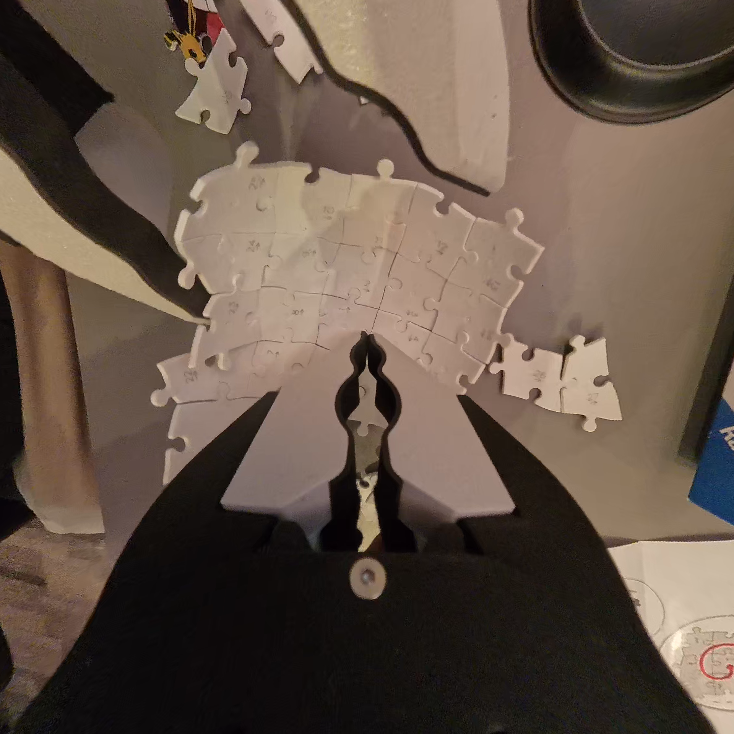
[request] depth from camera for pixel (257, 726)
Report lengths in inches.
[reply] 1.4
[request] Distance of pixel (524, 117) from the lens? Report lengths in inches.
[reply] 4.9
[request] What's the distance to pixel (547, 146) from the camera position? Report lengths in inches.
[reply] 5.0
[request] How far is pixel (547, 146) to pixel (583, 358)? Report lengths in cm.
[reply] 9.0
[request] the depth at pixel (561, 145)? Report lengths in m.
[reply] 0.125
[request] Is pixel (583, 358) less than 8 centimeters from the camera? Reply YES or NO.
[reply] NO
